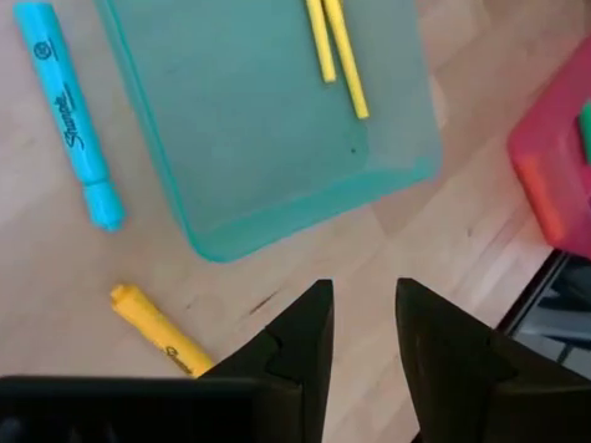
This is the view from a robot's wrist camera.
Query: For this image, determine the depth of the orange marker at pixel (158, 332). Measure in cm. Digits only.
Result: 26.2
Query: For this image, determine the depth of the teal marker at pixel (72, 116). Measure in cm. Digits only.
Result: 22.9
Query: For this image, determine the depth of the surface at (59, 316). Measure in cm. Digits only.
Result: 24.1
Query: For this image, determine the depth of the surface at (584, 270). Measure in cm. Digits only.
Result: 117.8
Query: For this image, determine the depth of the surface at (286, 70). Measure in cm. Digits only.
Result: 30.6
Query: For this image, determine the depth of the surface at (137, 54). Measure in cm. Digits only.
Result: 25.4
